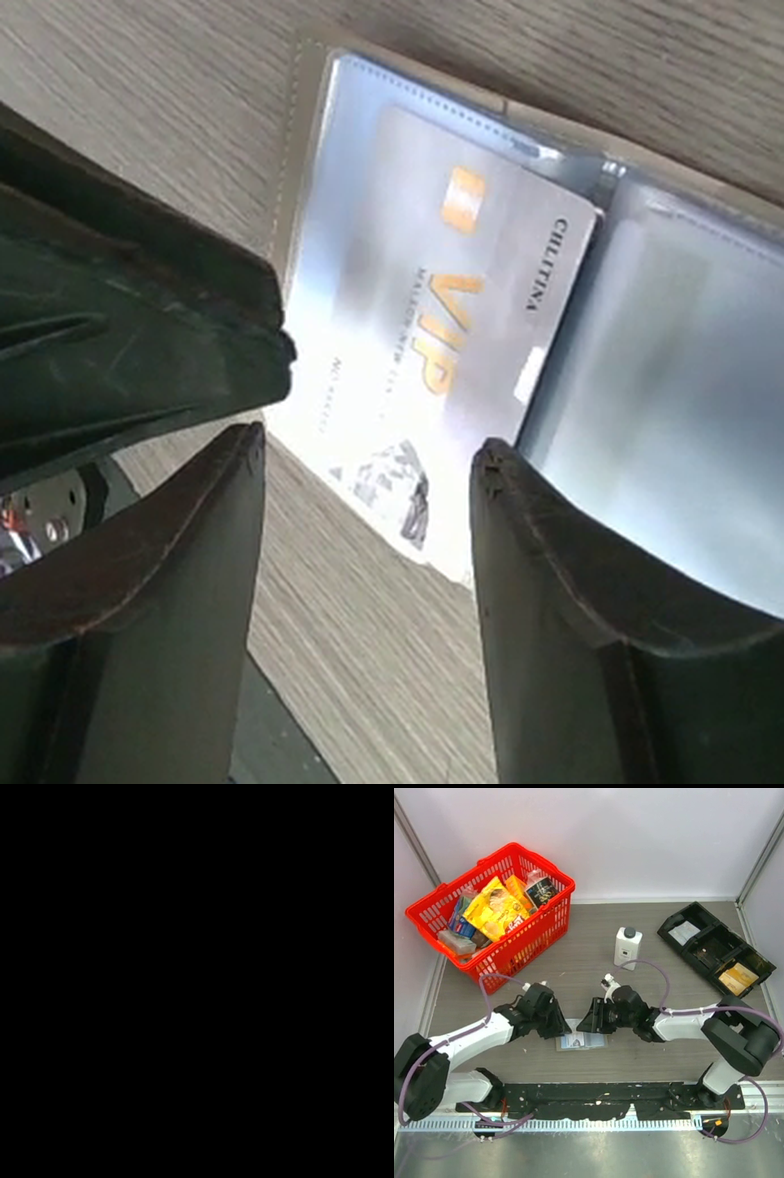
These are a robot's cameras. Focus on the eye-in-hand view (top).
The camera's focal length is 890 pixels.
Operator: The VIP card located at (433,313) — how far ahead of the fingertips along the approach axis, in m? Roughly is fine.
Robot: 0.04 m.
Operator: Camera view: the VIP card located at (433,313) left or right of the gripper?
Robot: Right.
